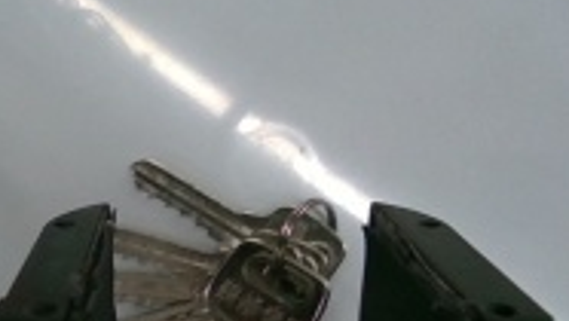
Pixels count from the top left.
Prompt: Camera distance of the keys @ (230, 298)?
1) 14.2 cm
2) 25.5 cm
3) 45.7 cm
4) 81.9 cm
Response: 1

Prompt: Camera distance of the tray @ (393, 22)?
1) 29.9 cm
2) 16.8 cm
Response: 2

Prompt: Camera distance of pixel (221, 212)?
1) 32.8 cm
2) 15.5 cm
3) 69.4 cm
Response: 2

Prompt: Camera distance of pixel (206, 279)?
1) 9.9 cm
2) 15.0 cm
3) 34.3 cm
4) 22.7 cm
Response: 2

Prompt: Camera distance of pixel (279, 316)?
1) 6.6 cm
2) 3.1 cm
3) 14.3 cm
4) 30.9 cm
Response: 3

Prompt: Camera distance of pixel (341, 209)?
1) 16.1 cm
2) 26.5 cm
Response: 1

